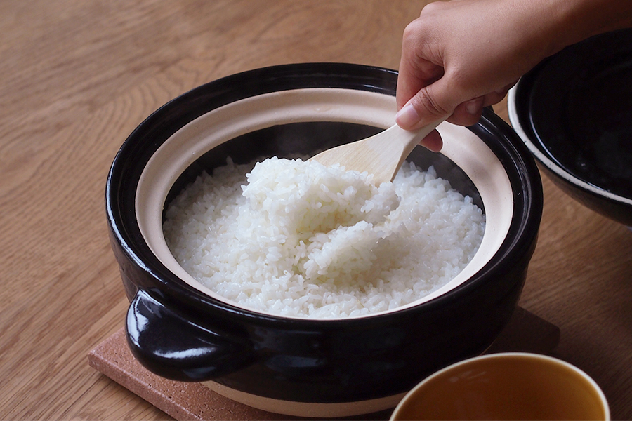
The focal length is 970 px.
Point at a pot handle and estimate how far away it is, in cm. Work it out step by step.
Position in the image: (180, 344)
Endpoints: (126, 321), (244, 366)
Size in pixels = √((244 − 126)² + (366 − 321)²) = 126 px
Physical size ≈ 6.2 cm
Depth = focal length × physical size / size in pixels = 970 × 6.2 / 126 = 47.7 cm
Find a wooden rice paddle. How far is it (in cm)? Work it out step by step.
Position in the image: (377, 152)
Endpoints: (310, 159), (442, 120)
Size in pixels = √((442 − 310)² + (159 − 120)²) = 138 px
Physical size ≈ 8.4 cm
Depth = focal length × physical size / size in pixels = 970 × 8.4 / 138 = 59.0 cm
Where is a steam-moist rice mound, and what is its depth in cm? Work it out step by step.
Position in the image: (321, 236)
Endpoints: (166, 234), (481, 239)
Size in pixels = √((481 − 166)² + (239 − 234)²) = 315 px
Physical size ≈ 18.1 cm
Depth = focal length × physical size / size in pixels = 970 × 18.1 / 315 = 55.7 cm
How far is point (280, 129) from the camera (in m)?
0.624
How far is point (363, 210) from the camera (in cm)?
54.9
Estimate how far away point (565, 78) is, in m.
0.649
